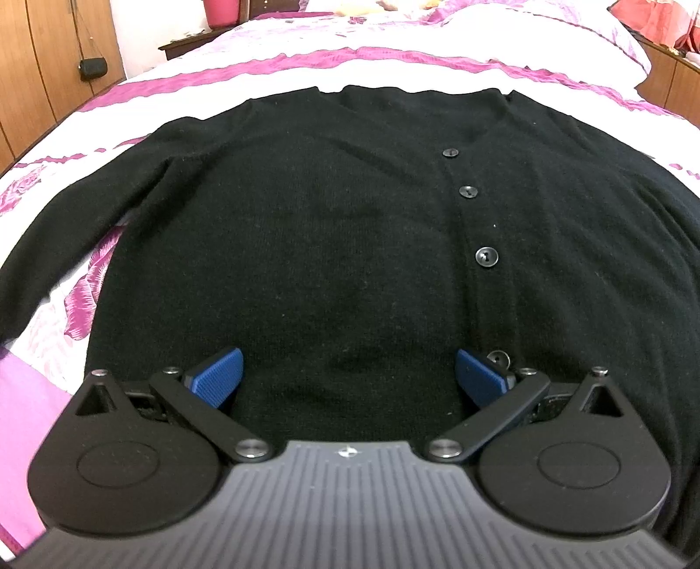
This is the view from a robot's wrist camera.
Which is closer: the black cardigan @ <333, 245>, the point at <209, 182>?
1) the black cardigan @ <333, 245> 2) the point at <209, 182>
1
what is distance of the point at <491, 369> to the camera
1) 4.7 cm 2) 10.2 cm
2
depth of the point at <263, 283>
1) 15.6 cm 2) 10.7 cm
1
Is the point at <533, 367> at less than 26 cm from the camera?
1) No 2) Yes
2
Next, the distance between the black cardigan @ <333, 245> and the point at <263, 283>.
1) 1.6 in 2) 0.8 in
1
